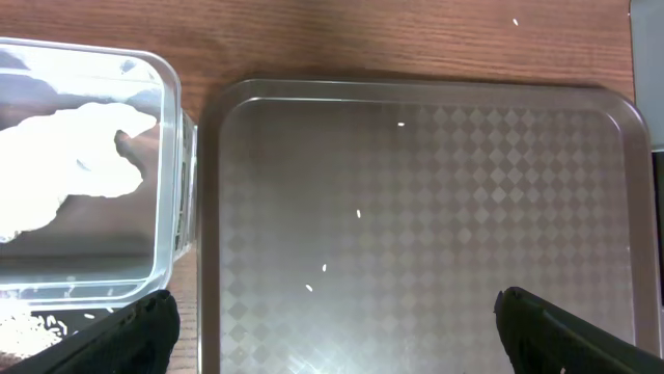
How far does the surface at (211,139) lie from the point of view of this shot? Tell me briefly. Estimated at 0.268 meters.
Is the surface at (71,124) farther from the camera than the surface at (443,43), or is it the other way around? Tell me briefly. My answer is the surface at (443,43).
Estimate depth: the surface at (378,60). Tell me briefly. It's roughly 0.300 meters from the lens.
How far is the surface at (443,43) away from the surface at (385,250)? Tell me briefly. It's about 0.197 meters.
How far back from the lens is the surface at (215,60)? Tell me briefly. The surface at (215,60) sits about 0.278 meters away.
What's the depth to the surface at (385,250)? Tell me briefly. Close to 0.289 meters.
